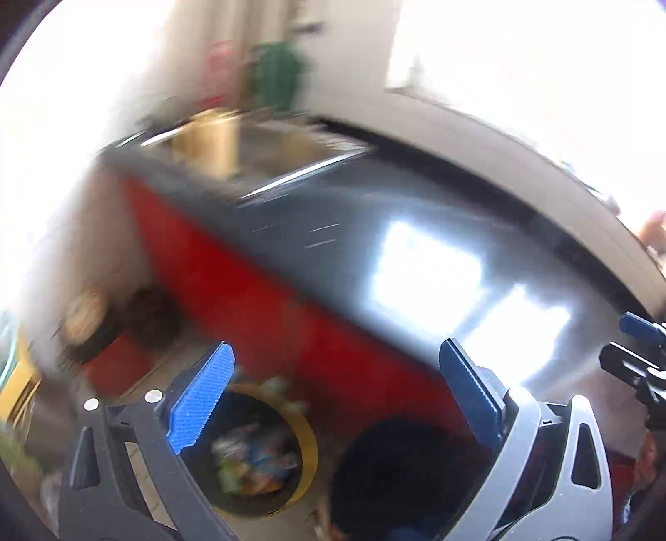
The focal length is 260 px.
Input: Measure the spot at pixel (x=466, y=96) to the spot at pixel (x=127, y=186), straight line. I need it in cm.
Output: Best guess: 100.6 cm.
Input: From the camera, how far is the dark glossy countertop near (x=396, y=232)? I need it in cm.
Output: Around 32.5 cm.
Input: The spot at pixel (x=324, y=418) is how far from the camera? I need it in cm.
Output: Close to 60.3 cm.
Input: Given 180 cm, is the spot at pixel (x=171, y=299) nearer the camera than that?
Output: yes
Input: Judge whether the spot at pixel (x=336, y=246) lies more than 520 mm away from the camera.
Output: no
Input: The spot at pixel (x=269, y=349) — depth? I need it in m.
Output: Approximately 0.503 m.
